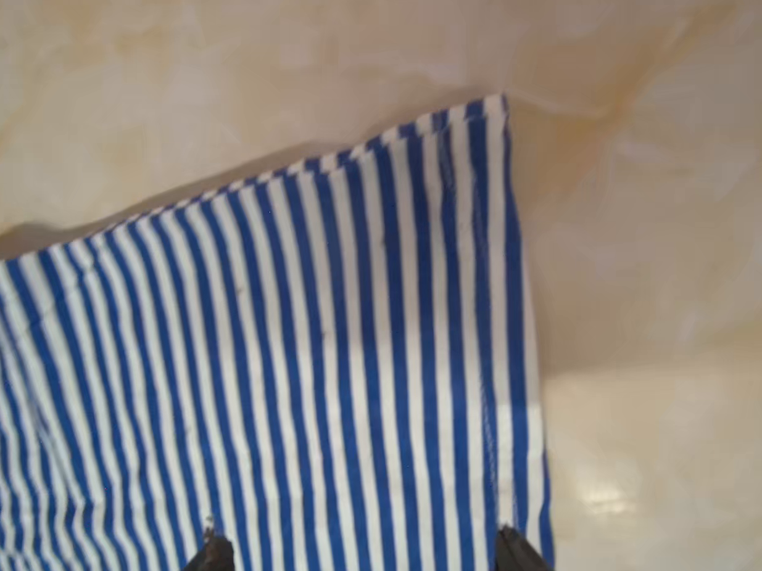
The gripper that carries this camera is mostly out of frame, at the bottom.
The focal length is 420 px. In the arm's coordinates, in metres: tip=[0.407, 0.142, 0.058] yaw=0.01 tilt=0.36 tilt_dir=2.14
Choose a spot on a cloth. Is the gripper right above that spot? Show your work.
Cloth: pixel (235, 349)
Spot straight below the gripper: (396, 462)
Error right in the picture ≈ -0.057 m
Error up in the picture ≈ 0.034 m
Picture right, in the arm's axes = (cos(yaw), sin(yaw)) = (cos(0.01), sin(0.01)) = (1.000, 0.010)
Picture up, in the arm's axes = (-sin(yaw), cos(yaw)) = (-0.010, 1.000)
Move = error right × picture right + error up × picture up = -0.057 × (1.000, 0.010) + 0.034 × (-0.010, 1.000) = (-0.057, 0.033) m
Goal = tip + move = (0.407, 0.142) + (-0.057, 0.033) = (0.350, 0.175) m
Length of the move = √((-0.057)² + 0.033²) = 0.066 m
Lined up (within 0.02 m)? 0.066 ≥ 0.02, so no
